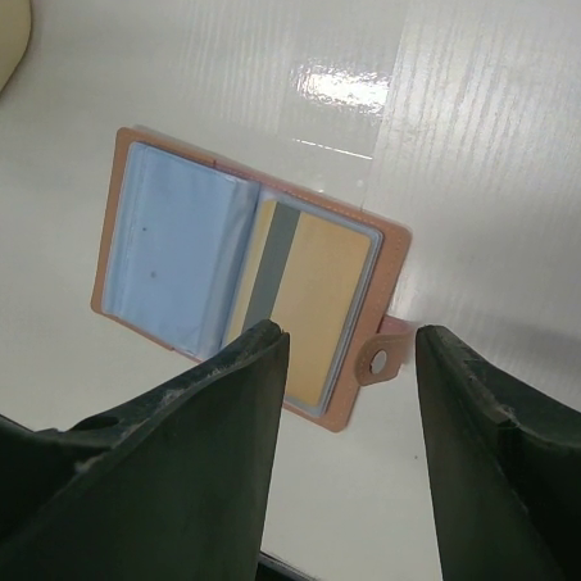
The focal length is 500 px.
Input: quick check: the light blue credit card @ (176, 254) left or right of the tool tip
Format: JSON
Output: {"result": "left"}
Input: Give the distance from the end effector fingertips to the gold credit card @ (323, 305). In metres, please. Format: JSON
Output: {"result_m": 0.080}
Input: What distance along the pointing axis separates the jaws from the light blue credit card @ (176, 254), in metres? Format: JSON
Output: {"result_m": 0.080}
